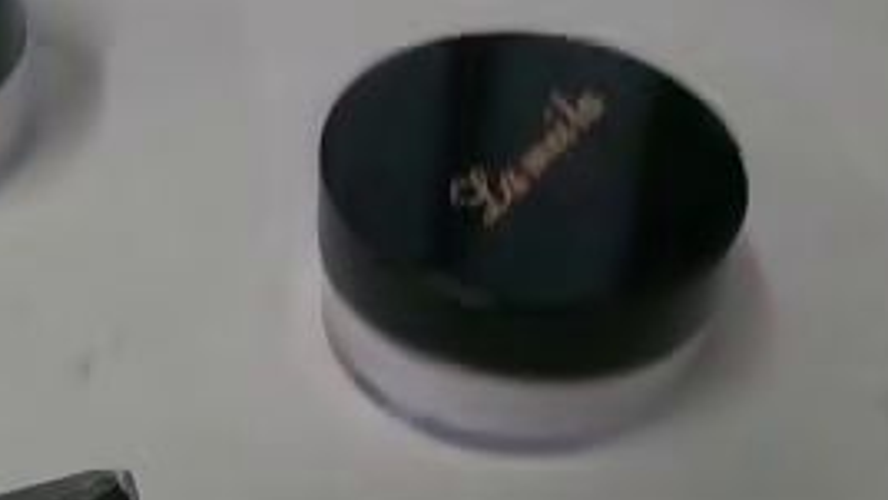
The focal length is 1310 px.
width of the round black compact at x=531, y=193 in scene: 2.0 inches
the round black compact at x=531, y=193 depth (from camera): 6.3 inches
